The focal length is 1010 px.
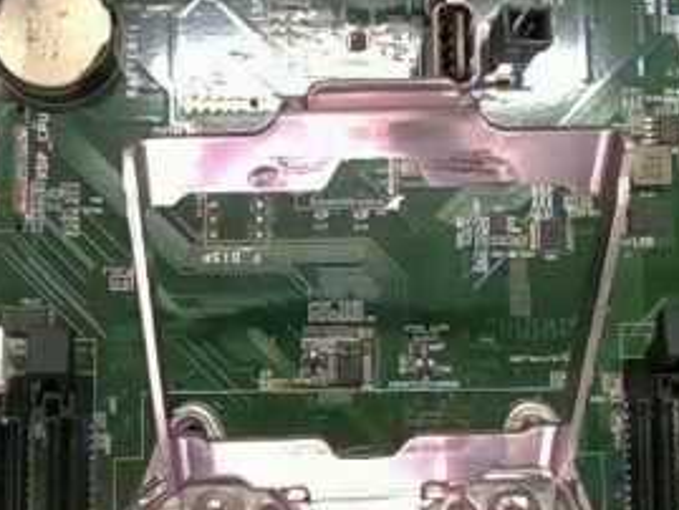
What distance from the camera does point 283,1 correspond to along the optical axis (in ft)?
0.57

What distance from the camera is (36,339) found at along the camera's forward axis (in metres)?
0.15

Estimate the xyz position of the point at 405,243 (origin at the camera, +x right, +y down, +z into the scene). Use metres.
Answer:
(0.011, -0.002, 0.168)

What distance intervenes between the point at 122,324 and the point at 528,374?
0.221 ft

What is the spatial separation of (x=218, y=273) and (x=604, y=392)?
0.07 metres

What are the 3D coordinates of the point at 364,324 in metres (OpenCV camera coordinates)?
(0.004, 0.012, 0.166)

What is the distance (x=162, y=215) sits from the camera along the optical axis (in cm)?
16.7

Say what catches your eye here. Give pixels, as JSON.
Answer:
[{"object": "cpu cover", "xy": [372, 150]}]

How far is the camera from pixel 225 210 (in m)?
0.17

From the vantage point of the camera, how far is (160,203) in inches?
6.52

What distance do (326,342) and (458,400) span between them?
0.02m

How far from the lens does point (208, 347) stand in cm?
16.4

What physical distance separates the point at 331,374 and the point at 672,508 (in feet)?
0.19

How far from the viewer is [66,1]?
164mm

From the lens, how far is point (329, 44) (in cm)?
17.2
